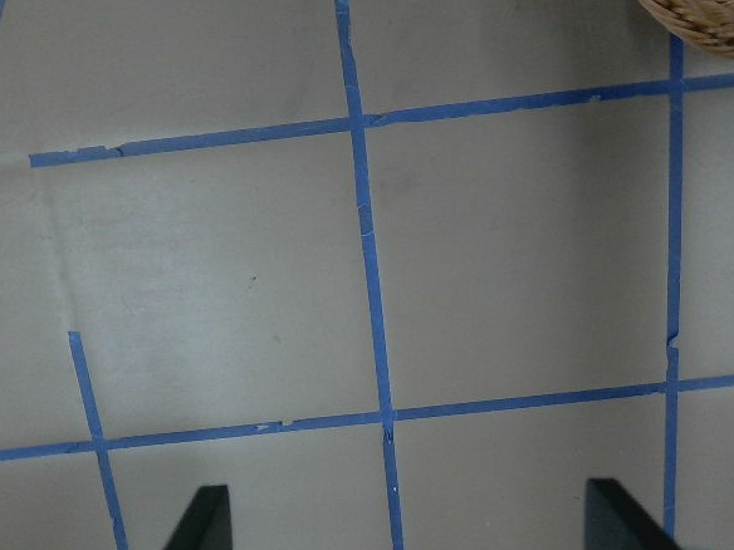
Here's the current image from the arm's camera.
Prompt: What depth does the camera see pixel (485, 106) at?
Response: Around 431 millimeters

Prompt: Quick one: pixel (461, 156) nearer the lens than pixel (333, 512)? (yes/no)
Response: Yes

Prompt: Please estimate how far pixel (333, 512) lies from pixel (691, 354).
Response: Around 330 millimeters

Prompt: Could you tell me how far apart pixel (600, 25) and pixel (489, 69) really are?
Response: Around 84 millimeters

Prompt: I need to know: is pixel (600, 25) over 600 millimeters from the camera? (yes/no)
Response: No

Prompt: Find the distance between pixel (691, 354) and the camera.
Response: Around 476 millimeters

